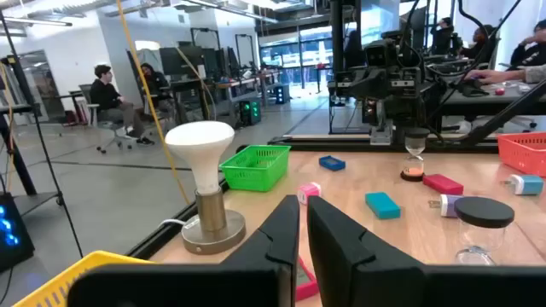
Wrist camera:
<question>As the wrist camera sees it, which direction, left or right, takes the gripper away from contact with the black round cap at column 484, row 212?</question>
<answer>left</answer>
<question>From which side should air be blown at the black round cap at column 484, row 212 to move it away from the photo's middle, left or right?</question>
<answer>left</answer>
